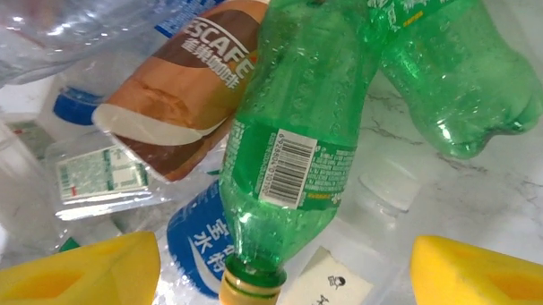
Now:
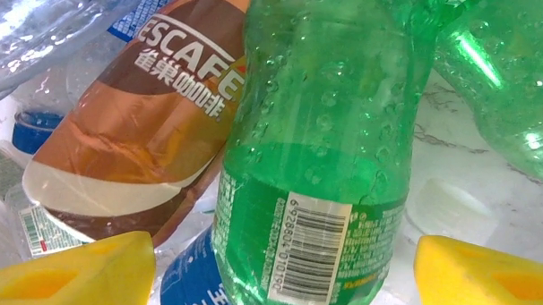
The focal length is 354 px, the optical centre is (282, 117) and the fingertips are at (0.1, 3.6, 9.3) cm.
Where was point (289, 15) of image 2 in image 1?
[289, 22]
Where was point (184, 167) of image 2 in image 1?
[207, 120]
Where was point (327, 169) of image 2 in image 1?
[304, 117]
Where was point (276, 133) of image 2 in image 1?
[274, 94]
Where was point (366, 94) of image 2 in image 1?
[332, 74]
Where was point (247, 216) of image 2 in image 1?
[250, 145]
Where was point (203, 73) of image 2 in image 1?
[227, 58]
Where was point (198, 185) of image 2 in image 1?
[213, 137]
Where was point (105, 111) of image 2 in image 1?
[160, 74]
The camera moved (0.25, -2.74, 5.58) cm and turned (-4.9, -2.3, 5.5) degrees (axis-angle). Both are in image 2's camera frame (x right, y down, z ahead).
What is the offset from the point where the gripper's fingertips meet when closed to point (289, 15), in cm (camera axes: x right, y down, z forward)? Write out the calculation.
Match in image 1: (289, 22)
Lens distortion: small
Without the rotation = (289, 22) rotated by (4.9, 2.3, -5.5) degrees = (293, -12)
Parallax in y = -12 - 15 = -27 px
Pixels from centre = -12 - 117 = -129 px
Depth = (focal length * move down - pixels from centre * move ahead) / parallax = (354 * (-2.74) - (-129) * 5.58) / (-27) = (-969.96 - (-719.82)) / (-27) = -250.14 / (-27) = 9.3 cm
Right of the camera = (x - centre x) * depth / focal length = (289 - 282) * 9.3 / 354 = 0.2 cm
Down from the camera = (y - centre y) * depth / focal length = (15 - 117) * 9.3 / 354 = -2.7 cm
Offset = (right, down, depth) - fingertips = (0.2, -2.7, 9.3) - (0.1, 3.6, 9.3) = (0.1, -6.3, 0.0) cm
If I closed now, would that point be between the fingertips? no
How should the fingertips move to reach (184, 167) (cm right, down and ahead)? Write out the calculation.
Match in image 1: (207, 120)
Lens distortion: small
Without the rotation = (207, 120) rotated by (4.9, 2.3, -5.5) degrees = (221, 96)
Parallax in y = 96 - 167 = -71 px
Pixels from centre = 96 - 117 = -21 px
Depth = (focal length * move down - pixels from centre * move ahead) / parallax = (354 * (-2.74) - (-21) * 5.58) / (-71) = (-969.96 - (-117.18)) / (-71) = -852.78 / (-71) = 12.0 cm
Right of the camera = (x - centre x) * depth / focal length = (184 - 282) * 12.0 / 354 = -3.3 cm
Down from the camera = (y - centre y) * depth / focal length = (167 - 117) * 12.0 / 354 = 1.7 cm
Offset = (right, down, depth) - fingertips = (-3.3, 1.7, 12.0) - (0.1, 3.6, 9.3) = (-3.4, -1.9, 2.7) cm
If I closed now, would that point be between the fingertips? no
